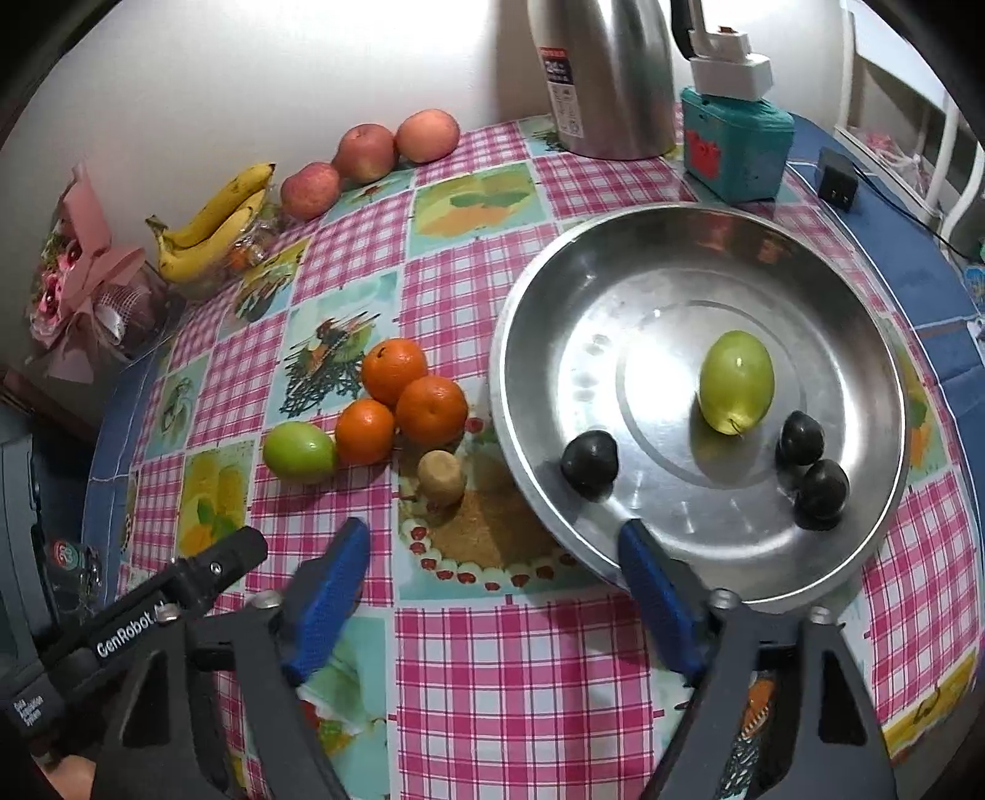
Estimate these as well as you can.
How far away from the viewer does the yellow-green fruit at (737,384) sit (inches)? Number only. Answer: 5.5
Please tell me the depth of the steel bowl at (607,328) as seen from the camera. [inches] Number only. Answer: 8.2
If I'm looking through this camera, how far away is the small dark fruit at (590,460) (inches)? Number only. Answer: 6.4
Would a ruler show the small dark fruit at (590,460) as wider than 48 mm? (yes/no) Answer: no
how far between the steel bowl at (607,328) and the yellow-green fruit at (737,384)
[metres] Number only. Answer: 0.088
